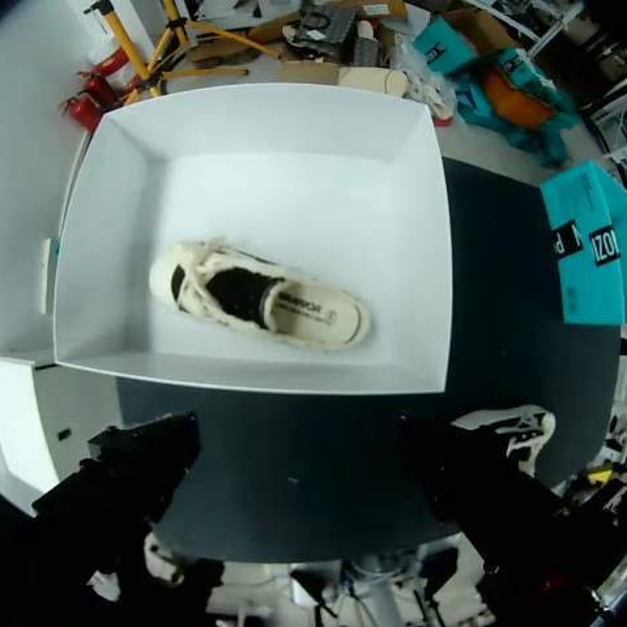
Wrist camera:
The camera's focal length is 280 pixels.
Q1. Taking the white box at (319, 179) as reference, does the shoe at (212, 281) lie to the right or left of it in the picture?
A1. left

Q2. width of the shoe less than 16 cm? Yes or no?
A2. yes

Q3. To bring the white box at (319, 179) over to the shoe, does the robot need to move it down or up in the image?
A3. down

